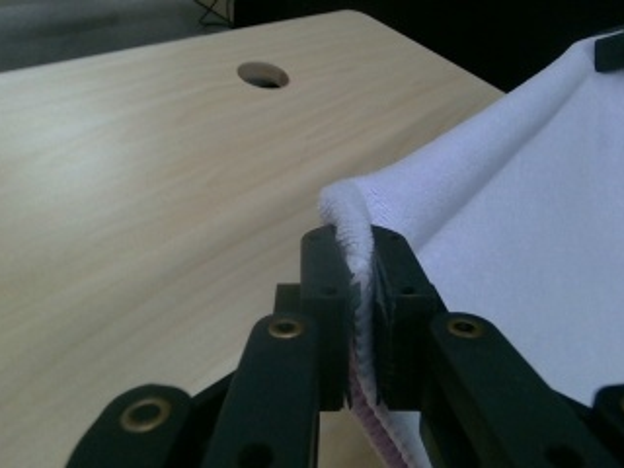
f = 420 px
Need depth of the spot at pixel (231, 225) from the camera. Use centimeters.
Around 26.5 centimeters

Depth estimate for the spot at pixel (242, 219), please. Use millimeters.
Around 270 millimeters

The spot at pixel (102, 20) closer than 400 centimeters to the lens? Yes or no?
Yes

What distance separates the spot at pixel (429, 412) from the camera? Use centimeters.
Around 7.0 centimeters

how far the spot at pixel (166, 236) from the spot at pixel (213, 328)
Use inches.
Around 2.6 inches

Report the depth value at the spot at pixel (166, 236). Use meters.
Around 0.247 meters

